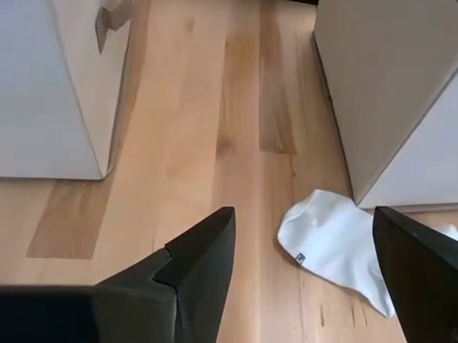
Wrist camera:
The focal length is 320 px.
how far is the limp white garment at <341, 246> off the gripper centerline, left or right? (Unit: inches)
Looks like 2 inches to the right.

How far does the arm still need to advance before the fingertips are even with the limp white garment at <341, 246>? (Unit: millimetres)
139 millimetres along the approach axis.

